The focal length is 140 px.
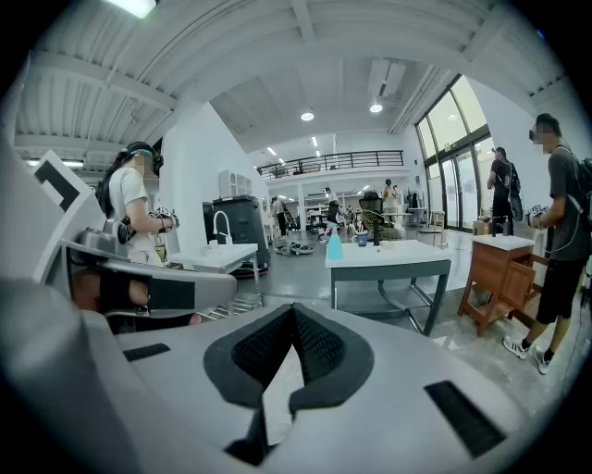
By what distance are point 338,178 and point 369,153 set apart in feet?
6.089

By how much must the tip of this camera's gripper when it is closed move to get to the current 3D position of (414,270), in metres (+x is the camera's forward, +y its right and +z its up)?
(0.449, 0.607, -0.131)

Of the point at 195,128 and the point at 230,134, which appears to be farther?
the point at 230,134

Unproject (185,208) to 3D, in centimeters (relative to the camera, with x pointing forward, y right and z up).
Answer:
(126.4, -116.5, 26.9)

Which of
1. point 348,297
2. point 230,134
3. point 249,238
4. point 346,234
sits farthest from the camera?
point 346,234

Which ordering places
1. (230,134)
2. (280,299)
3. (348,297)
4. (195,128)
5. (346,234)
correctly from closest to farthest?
(348,297), (280,299), (195,128), (230,134), (346,234)

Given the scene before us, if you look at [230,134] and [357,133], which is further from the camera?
[357,133]

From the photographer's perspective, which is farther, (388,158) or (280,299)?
(388,158)

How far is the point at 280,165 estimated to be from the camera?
6264 millimetres

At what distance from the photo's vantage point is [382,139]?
4.933m

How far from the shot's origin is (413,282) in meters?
0.875

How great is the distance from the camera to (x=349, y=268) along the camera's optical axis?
64.5 cm

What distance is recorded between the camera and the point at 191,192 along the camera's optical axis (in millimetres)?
1344

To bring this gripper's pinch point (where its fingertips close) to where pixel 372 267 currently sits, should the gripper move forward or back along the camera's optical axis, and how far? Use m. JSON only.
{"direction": "forward", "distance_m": 0.507}

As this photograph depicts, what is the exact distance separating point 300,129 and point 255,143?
2114 mm

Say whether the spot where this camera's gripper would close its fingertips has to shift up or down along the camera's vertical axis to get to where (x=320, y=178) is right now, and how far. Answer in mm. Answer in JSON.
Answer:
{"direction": "up", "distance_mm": 2483}

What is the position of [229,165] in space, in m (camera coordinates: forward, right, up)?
(3.049, -1.577, 1.684)

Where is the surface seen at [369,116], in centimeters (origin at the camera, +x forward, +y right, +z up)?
(428.4, 307.6, 481.1)

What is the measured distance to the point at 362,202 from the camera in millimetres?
2662

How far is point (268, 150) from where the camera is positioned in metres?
6.109

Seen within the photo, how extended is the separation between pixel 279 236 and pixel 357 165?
4.529 meters

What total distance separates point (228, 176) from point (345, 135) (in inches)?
217.35

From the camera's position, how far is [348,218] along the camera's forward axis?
4.399m

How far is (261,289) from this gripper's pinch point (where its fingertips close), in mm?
1415

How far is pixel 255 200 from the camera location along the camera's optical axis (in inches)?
68.41

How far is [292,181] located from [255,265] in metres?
5.486

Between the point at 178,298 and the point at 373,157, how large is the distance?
7.074m
